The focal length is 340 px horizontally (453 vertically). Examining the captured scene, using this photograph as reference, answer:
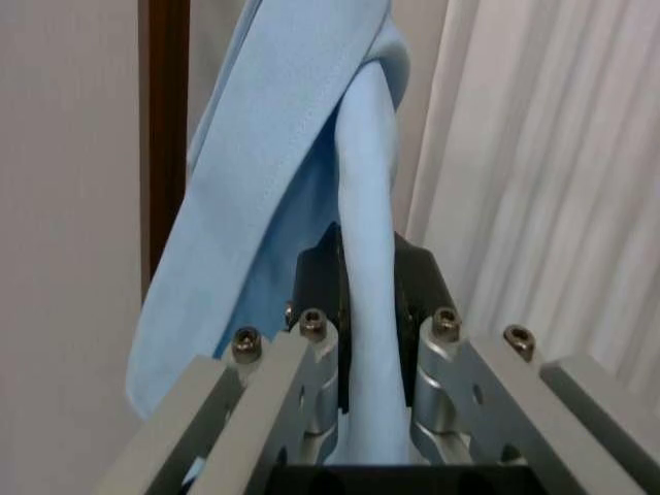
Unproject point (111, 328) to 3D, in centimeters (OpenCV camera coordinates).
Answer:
(-26.3, 7.2, 40.5)

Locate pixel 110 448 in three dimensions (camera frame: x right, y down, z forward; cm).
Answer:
(-29.5, 20.2, 45.1)

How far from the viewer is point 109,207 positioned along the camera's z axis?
36.9 centimetres

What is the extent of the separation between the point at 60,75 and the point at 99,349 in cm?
23.5

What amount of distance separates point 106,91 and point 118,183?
0.236 feet

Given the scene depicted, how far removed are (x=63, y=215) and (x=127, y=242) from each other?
0.208ft

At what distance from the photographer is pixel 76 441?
0.43 m

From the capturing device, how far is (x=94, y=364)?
0.41 meters

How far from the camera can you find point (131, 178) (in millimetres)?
371

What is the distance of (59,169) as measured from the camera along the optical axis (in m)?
0.34

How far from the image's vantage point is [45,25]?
0.31 metres

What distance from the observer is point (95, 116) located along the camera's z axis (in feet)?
1.12

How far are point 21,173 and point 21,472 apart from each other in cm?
28.5

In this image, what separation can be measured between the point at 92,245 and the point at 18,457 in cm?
22.5

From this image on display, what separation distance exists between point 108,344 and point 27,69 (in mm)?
237

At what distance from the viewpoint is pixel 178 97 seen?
330 mm

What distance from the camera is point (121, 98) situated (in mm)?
348

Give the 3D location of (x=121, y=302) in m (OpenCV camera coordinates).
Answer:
(-0.249, 0.048, 0.401)
